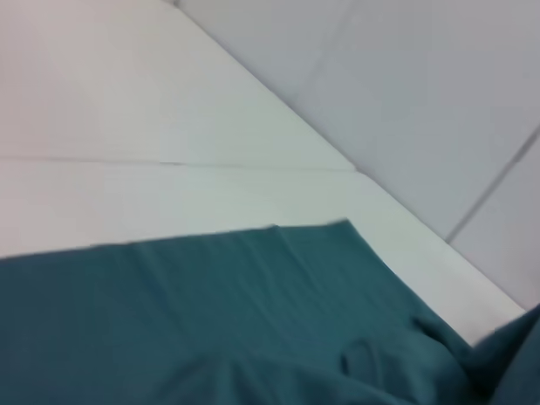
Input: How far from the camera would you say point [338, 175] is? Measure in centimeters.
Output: 86.6
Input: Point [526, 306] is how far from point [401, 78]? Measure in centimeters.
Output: 42.3
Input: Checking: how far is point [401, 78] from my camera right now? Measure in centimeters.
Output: 92.8
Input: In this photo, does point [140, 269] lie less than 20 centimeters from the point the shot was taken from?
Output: no
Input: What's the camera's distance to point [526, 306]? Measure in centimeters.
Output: 82.3
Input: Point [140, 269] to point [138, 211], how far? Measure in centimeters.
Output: 8.0
